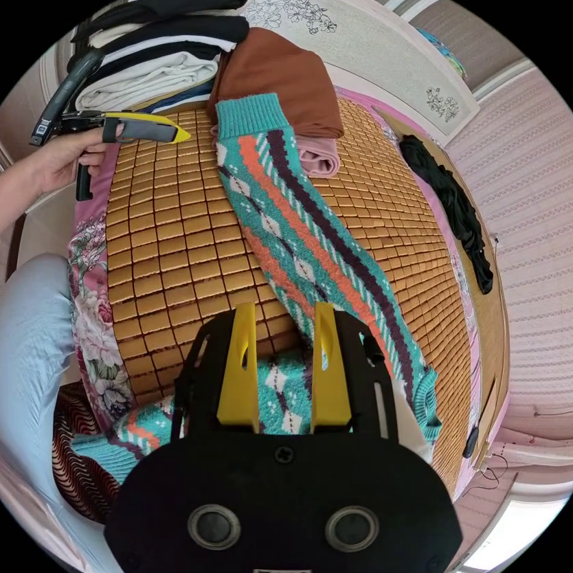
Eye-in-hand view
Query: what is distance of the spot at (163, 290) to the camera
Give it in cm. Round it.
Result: 21 cm
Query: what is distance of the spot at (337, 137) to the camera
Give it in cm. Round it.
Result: 31 cm
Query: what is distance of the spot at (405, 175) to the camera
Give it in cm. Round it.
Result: 49 cm
